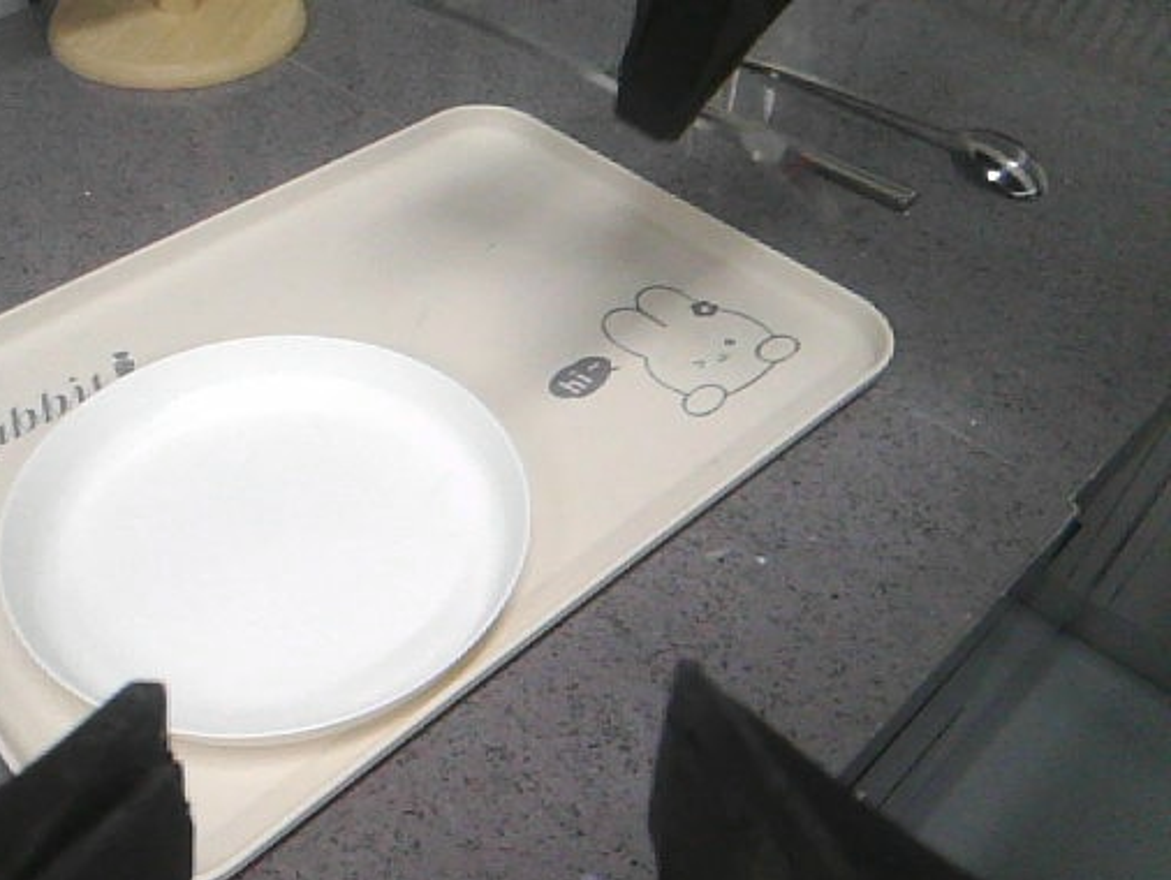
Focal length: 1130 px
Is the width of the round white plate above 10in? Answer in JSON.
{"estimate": false}
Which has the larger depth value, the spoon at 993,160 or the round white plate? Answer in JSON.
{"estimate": "spoon"}
